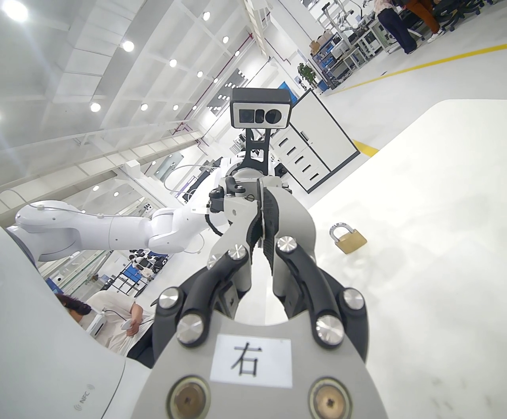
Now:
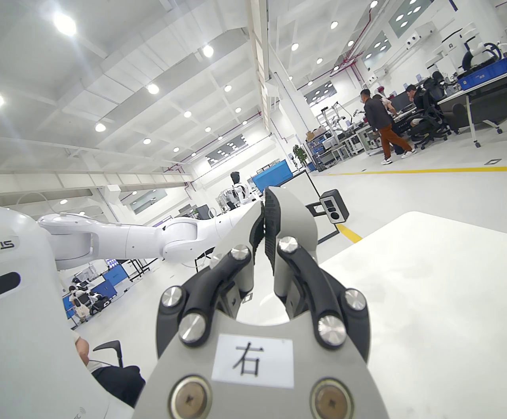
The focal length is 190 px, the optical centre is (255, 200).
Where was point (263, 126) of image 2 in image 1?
[259, 51]
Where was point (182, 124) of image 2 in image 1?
[171, 76]
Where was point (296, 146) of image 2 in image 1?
[301, 64]
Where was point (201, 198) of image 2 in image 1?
[216, 151]
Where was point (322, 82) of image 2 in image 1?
out of view
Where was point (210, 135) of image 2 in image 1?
[204, 80]
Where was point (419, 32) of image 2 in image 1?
out of view
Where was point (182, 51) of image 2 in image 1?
out of view
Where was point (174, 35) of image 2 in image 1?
out of view
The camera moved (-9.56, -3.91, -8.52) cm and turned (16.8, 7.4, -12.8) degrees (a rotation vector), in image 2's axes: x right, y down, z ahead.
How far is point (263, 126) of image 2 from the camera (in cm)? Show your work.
In image 1: (259, 51)
Lens distortion: too large to triangulate
Depth by eye: about 656.7 cm
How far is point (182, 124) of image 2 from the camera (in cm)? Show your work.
In image 1: (171, 76)
Lens distortion: too large to triangulate
Depth by eye: about 527.9 cm
